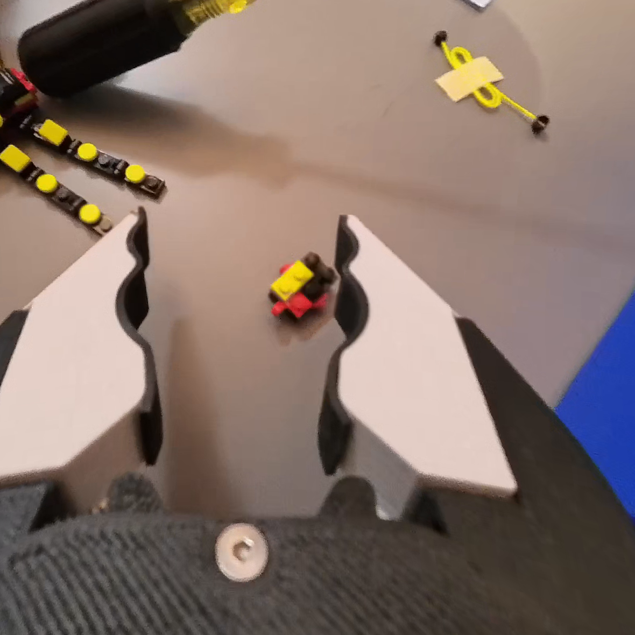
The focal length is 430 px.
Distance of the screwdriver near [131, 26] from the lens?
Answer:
approximately 14.5 centimetres
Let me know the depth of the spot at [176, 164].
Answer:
approximately 18.3 centimetres
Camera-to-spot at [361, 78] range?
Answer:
approximately 21.3 centimetres
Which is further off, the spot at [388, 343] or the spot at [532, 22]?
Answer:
the spot at [532, 22]
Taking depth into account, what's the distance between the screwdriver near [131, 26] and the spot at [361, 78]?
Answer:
approximately 11.7 centimetres
